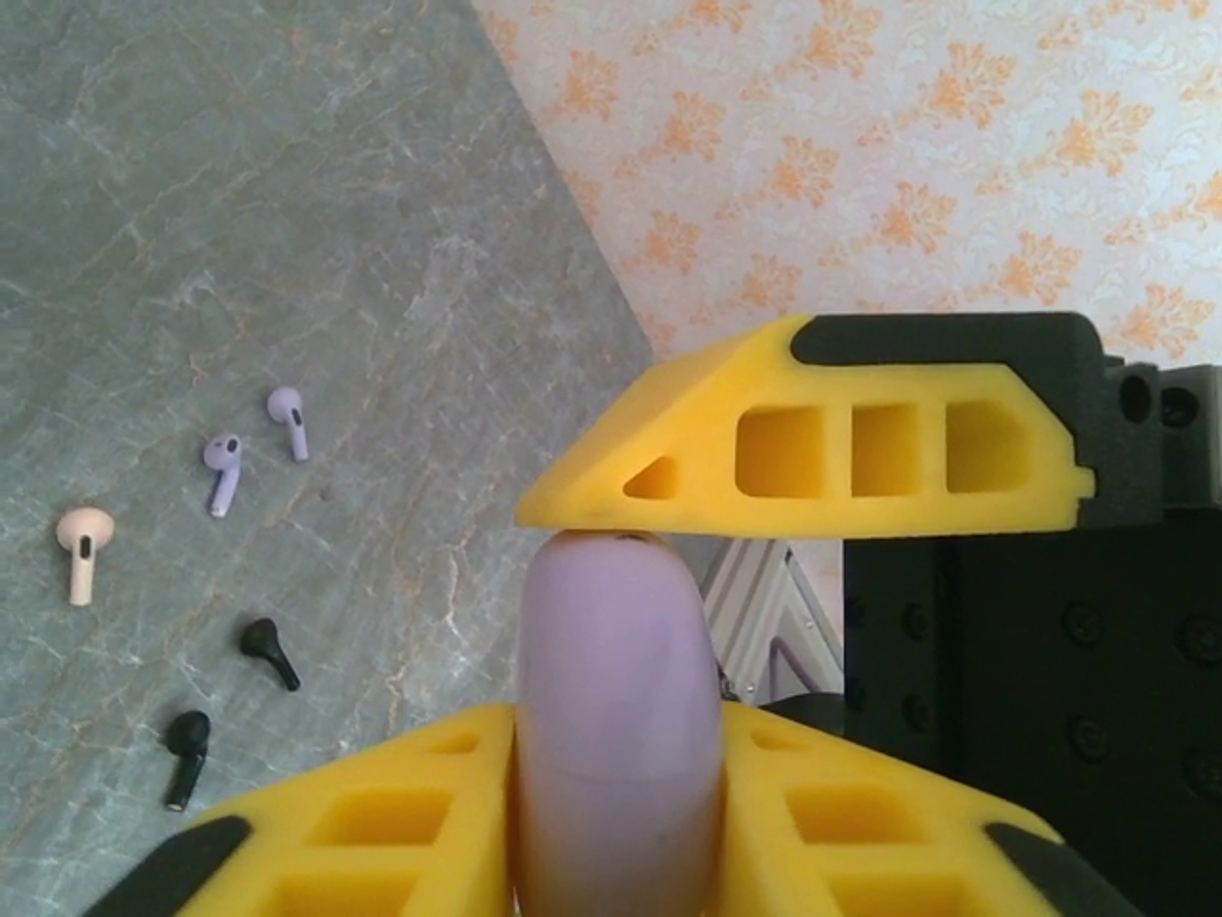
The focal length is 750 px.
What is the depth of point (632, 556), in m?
0.079
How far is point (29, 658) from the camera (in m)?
0.236
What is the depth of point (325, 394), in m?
0.357
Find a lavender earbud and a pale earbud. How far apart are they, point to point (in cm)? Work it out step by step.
Lavender earbud: at (222, 453), depth ≈ 29.5 cm
Pale earbud: at (86, 530), depth ≈ 24.9 cm
Difference across the image ≈ 3.4 cm
Depth difference = 29.5 - 24.9 = 4.6 cm
Straight-line distance = sqrt(difference across the image^2 + depth difference^2) = sqrt(3.4^2 + 4.6^2) = 5.7 cm
